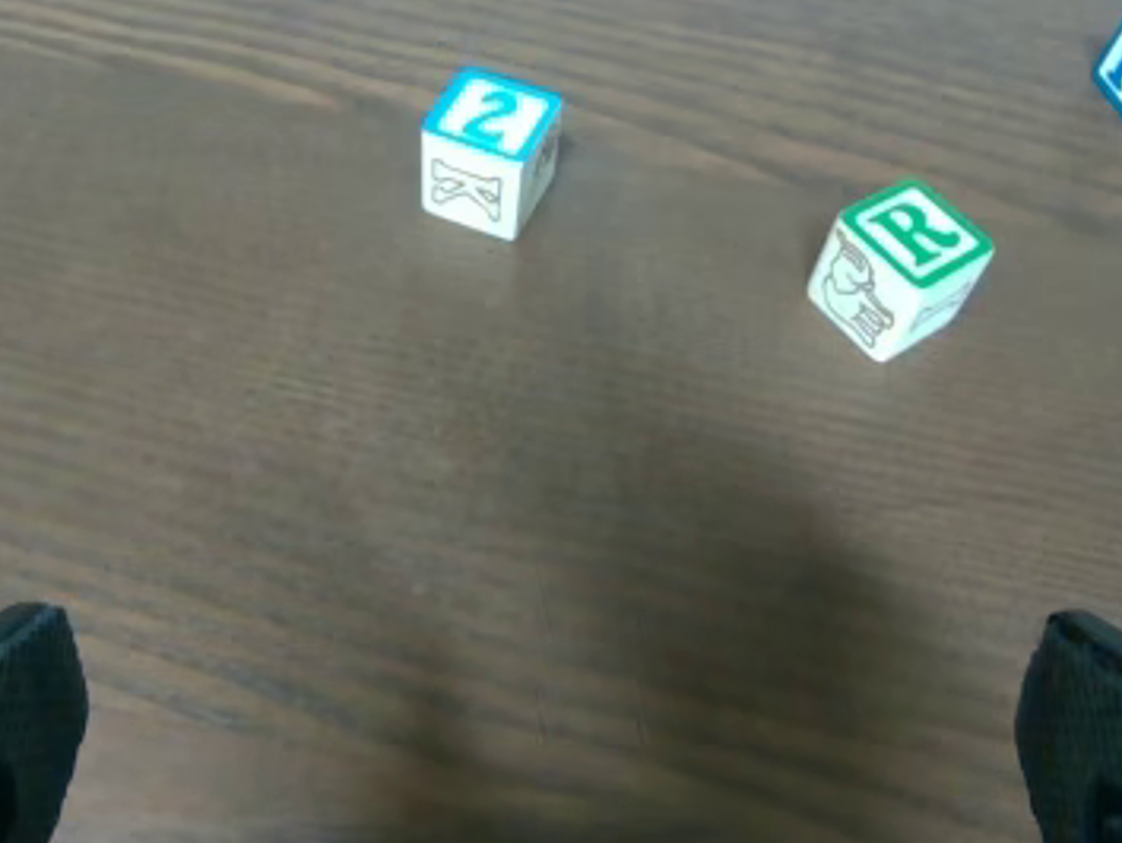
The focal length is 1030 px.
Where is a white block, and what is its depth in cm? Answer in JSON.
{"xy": [496, 122], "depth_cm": 26.5}
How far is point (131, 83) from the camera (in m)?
0.311
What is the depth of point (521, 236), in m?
0.285
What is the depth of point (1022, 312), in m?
0.283
